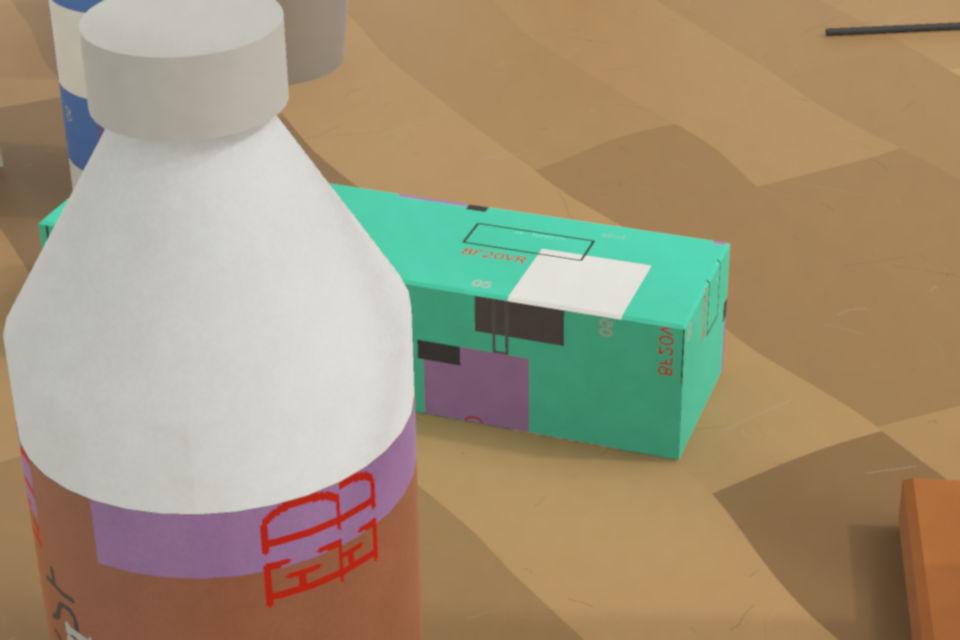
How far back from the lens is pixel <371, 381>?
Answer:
11.9 inches
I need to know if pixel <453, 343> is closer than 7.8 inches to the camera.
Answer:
no
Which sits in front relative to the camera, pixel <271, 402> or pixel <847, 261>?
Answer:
pixel <271, 402>
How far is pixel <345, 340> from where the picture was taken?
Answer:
11.7 inches
